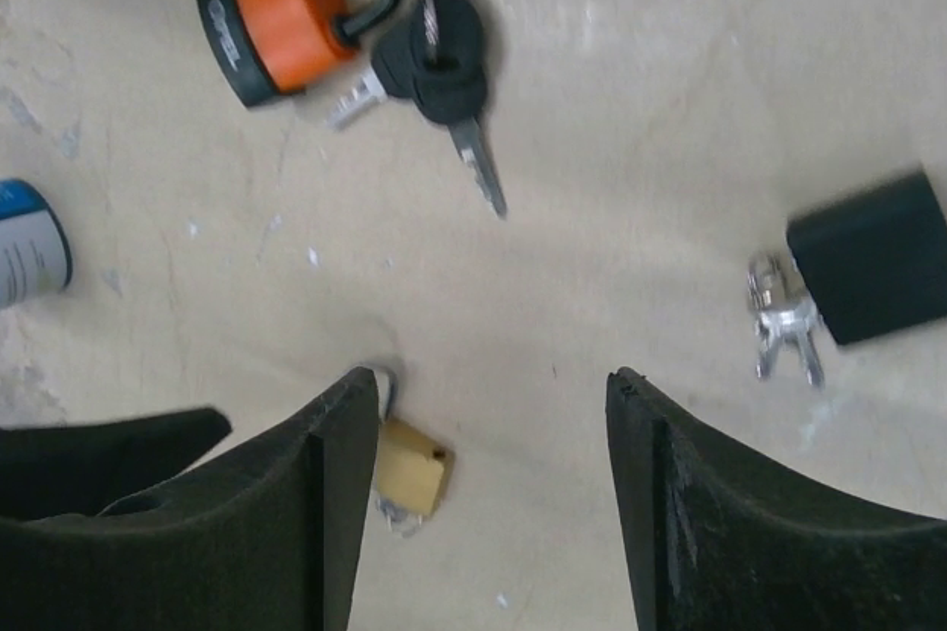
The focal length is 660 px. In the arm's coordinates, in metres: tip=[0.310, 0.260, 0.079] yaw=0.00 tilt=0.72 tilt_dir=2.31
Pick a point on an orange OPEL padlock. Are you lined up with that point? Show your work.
Orange OPEL padlock: pixel (283, 29)
Where the gripper would land if it went straight down: (605, 290)
Gap right in the picture ~ -0.098 m
Gap up in the picture ~ 0.076 m
Picture right, in the arm's axes = (cos(yaw), sin(yaw)) = (cos(0.00), sin(0.00)) = (1.000, 0.000)
Picture up, in the arm's axes = (-sin(yaw), cos(yaw)) = (0.000, 1.000)
Move = gap right * picture right + gap up * picture up = -0.098 * (1.000, 0.000) + 0.076 * (0.000, 1.000) = (-0.098, 0.076) m
Goal = tip + move = (0.310, 0.260) + (-0.098, 0.076) = (0.212, 0.336) m
Distance to move = sqrt((-0.098)**2 + 0.076**2) = 0.124 m
Lined up (within 0.02 m)? 0.124 >= 0.02, so no
